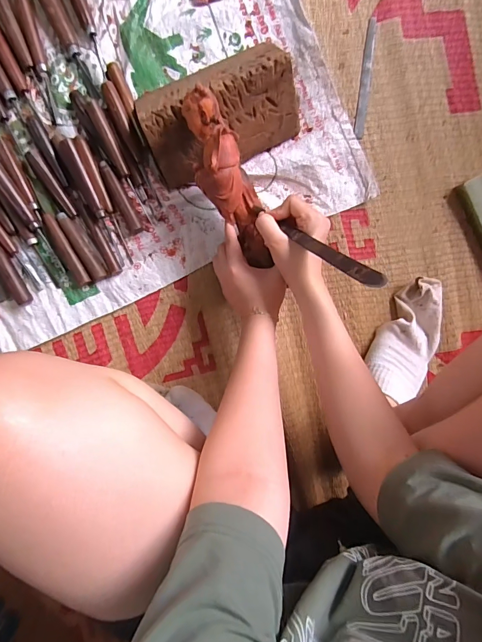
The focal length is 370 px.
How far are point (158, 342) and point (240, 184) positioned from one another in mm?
266

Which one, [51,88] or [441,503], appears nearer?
[441,503]

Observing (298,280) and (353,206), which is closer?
(298,280)

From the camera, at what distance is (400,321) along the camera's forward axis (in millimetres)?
550

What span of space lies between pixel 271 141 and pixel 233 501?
0.467 meters

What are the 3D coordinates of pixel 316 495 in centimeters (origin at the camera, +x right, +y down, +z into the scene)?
(12.1, 28.0, 58.8)

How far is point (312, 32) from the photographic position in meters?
0.503

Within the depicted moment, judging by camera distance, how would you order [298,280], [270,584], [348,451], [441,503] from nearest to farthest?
1. [270,584]
2. [441,503]
3. [348,451]
4. [298,280]

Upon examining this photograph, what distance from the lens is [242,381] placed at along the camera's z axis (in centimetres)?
36.6

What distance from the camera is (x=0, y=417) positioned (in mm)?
221

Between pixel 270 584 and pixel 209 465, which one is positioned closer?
pixel 270 584

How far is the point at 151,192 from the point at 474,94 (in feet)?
1.620

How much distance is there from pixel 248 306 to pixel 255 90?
279 millimetres

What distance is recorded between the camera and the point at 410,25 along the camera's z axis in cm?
52.6

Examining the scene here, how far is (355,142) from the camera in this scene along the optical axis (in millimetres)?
526

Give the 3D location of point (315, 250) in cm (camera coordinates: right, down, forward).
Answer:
(8.0, -7.6, 39.5)

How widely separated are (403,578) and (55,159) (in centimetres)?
61.6

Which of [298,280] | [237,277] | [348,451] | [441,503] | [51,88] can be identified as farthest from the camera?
[51,88]

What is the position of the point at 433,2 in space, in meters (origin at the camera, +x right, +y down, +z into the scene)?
(0.273, -0.453, 0.521)

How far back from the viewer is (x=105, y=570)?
252mm

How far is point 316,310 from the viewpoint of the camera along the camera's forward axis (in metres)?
0.410

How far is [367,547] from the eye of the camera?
0.322 m

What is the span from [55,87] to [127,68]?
0.105m
